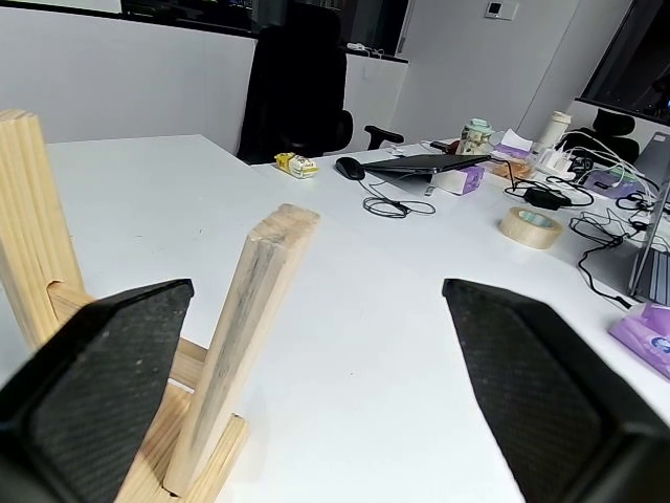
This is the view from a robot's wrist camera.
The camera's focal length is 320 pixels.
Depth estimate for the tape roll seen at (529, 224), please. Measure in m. Along the camera's viewing axis, the tape roll seen at (529, 224) is 0.660 meters out.
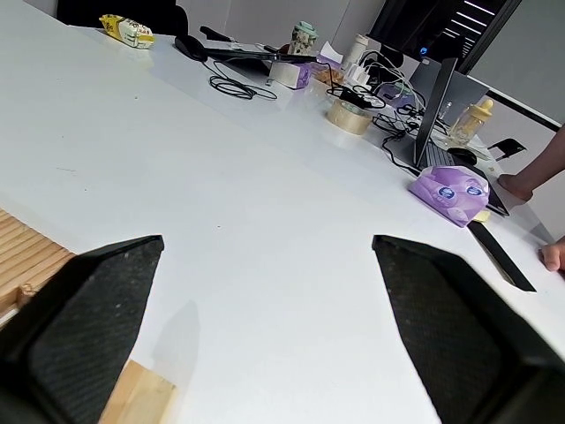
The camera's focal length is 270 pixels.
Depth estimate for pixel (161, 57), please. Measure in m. Along the camera's viewing axis, pixel (161, 57) is 0.583 meters out.
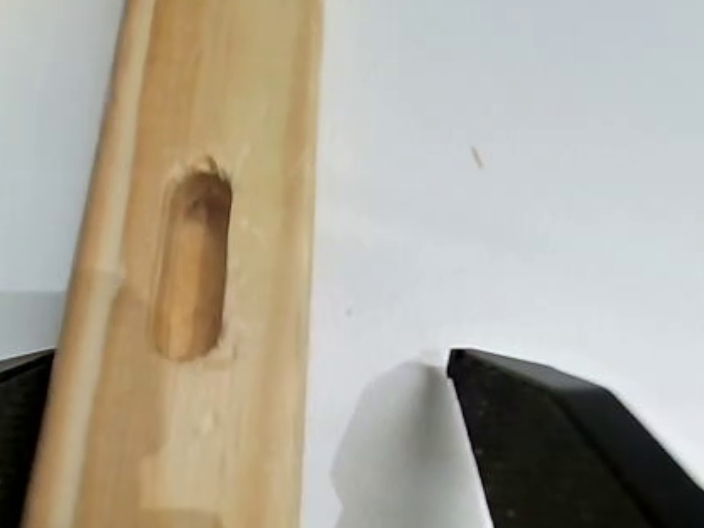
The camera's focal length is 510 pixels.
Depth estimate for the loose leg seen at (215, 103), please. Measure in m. Along the camera's viewing axis, the loose leg seen at (215, 103) is 0.095 meters out.
